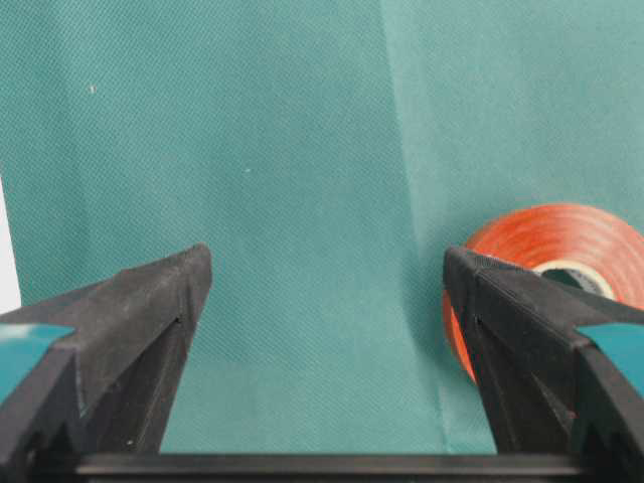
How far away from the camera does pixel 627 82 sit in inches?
9.23

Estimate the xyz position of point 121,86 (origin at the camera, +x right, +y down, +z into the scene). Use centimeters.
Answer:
(-7.0, -5.6, 23.6)

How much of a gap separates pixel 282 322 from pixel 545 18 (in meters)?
0.148

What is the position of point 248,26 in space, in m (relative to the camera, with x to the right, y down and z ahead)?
(-0.023, -0.077, 0.236)

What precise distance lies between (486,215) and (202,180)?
10.5cm

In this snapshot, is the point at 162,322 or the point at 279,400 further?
the point at 279,400

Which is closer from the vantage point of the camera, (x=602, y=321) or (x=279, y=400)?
(x=602, y=321)

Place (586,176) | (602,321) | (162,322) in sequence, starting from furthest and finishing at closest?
1. (586,176)
2. (162,322)
3. (602,321)

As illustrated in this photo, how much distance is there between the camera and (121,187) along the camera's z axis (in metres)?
0.235

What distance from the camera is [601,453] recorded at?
0.091 meters

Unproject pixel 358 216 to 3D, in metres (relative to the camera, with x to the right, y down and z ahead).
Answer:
(0.017, -0.007, 0.235)

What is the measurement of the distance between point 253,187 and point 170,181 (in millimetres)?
30

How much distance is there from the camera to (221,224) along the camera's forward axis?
0.235 meters

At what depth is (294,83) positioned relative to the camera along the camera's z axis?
0.773ft

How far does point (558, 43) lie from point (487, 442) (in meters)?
0.149

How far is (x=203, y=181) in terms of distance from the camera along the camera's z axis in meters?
0.235

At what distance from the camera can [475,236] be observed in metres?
0.227

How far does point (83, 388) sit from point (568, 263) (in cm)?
17.2

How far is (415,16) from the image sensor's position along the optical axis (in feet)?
0.772

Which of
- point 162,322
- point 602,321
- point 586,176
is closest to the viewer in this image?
point 602,321

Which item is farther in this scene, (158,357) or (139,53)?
(139,53)

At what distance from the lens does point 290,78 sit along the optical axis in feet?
0.773

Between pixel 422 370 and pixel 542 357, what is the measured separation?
0.129m
